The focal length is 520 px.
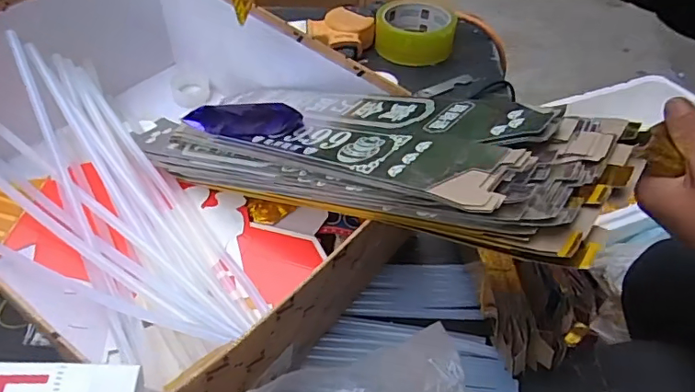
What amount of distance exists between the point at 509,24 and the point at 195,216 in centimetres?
162.4

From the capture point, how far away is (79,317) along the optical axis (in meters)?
0.345

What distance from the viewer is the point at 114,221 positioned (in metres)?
0.354

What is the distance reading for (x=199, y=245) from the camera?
0.360 m

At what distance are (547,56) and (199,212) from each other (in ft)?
4.710

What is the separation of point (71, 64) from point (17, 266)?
0.168m

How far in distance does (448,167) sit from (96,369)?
0.169m

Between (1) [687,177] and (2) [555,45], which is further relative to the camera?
(2) [555,45]

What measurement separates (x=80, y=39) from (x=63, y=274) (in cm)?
20.6

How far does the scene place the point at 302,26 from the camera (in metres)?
0.617

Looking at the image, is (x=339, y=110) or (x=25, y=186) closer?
(x=339, y=110)

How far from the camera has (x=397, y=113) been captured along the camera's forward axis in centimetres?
31.0

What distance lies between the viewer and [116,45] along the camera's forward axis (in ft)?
1.508

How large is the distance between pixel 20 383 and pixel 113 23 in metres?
0.346

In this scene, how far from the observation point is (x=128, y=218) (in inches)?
14.12

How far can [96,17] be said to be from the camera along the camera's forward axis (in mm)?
436

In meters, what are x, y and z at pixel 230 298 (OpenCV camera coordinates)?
(-0.076, 0.067, 0.335)

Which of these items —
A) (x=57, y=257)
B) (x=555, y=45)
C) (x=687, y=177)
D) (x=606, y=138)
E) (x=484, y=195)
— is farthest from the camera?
(x=555, y=45)

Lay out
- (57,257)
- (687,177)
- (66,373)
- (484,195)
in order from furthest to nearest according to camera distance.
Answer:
1. (57,257)
2. (687,177)
3. (484,195)
4. (66,373)

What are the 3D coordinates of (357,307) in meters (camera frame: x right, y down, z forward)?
(0.007, 0.081, 0.374)

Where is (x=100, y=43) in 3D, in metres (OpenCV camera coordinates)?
(-0.215, -0.133, 0.451)

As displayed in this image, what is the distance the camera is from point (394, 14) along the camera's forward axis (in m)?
0.638
